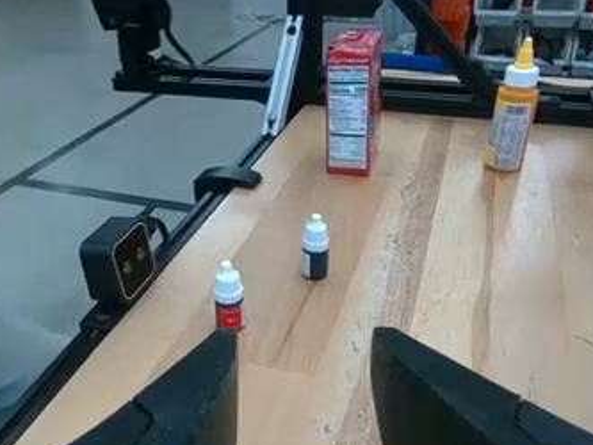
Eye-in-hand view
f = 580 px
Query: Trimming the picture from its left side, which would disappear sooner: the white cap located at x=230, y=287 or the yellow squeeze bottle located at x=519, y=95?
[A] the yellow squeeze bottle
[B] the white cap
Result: [B] the white cap
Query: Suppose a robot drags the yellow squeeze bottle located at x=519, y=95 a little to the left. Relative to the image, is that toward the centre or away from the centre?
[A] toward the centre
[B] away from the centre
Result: [A] toward the centre
